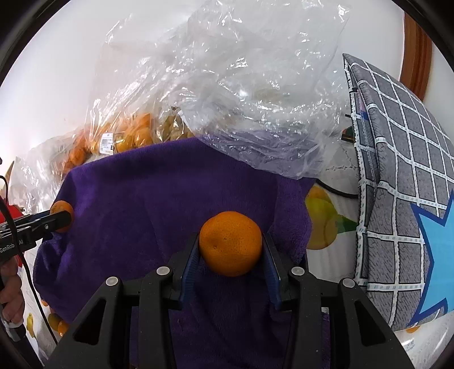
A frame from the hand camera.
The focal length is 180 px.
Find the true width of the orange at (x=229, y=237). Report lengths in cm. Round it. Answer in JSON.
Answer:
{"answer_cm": 4}
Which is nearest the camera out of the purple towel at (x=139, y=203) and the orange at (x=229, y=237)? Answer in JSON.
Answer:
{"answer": "orange"}
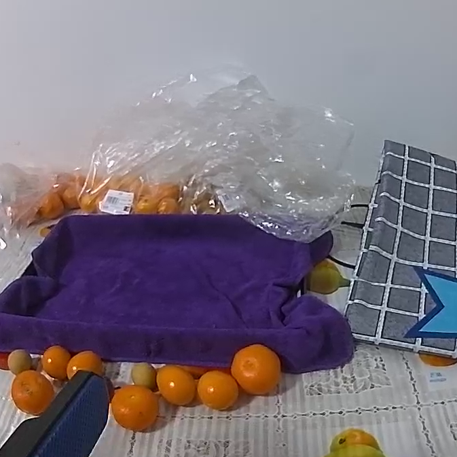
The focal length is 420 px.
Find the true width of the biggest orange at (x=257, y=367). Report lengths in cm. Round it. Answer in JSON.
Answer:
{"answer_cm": 4}
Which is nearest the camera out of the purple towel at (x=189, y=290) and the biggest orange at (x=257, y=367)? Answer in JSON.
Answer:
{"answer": "biggest orange"}
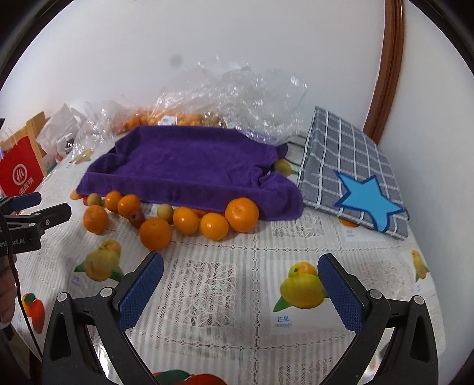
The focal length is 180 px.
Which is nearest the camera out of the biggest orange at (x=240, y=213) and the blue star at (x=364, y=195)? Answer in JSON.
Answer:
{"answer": "biggest orange"}
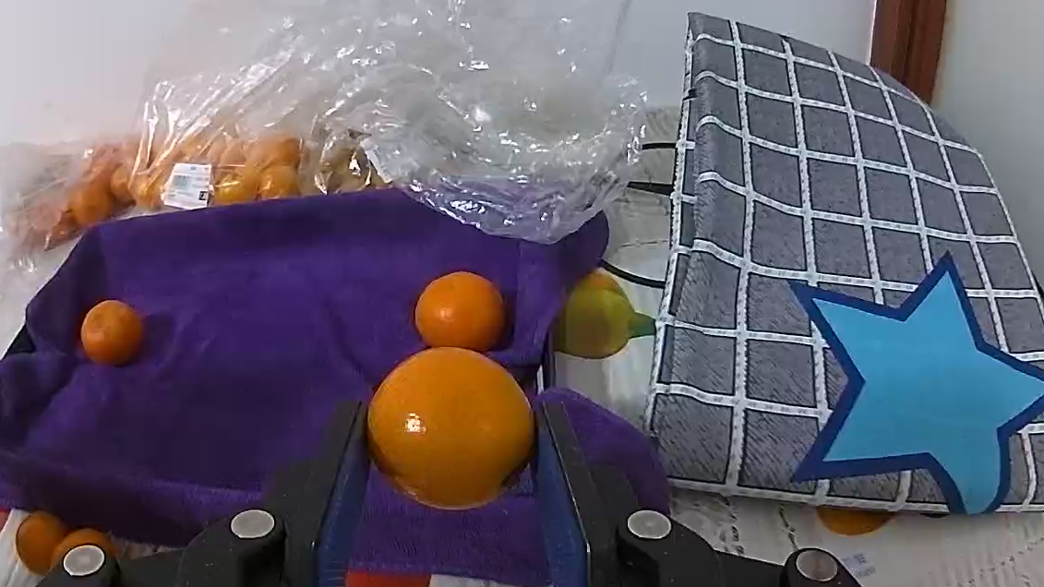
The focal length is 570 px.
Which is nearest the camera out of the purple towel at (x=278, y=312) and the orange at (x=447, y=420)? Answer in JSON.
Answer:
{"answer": "orange"}
